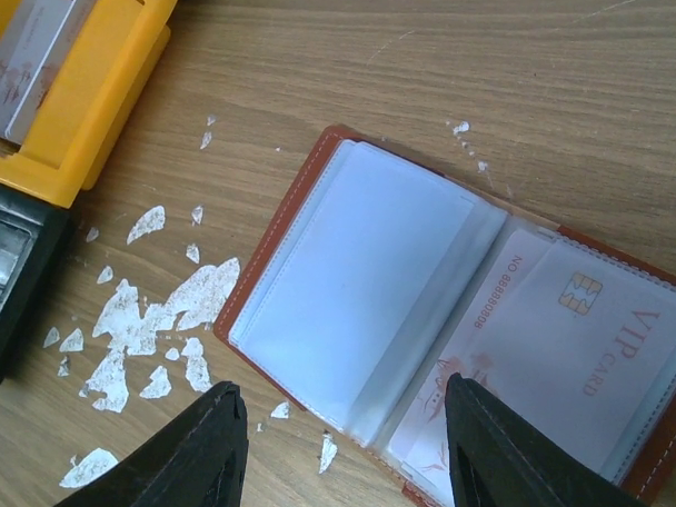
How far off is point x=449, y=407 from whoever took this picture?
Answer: about 3.5 in
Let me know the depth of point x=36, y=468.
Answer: about 8.5 in
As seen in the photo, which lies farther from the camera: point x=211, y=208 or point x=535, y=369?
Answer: point x=211, y=208
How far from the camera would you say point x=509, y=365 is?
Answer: about 5.3 in
